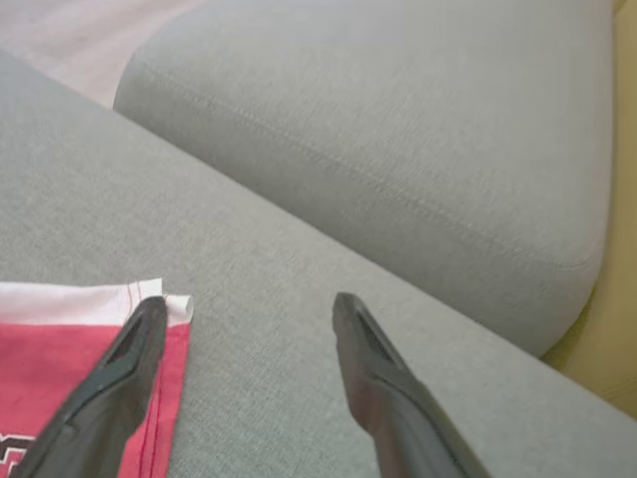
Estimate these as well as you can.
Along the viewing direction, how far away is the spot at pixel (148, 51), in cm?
Roughly 48.9 centimetres from the viewpoint.

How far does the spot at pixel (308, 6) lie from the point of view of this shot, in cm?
Around 63.6 centimetres.

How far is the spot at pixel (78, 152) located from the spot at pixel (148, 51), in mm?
Looks like 242 millimetres.

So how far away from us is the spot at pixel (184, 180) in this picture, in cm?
Depth: 31.6 centimetres.

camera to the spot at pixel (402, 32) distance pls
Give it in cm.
The spot at pixel (402, 32) sits about 62.6 centimetres away.

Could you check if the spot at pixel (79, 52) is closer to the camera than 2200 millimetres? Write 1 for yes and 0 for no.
1

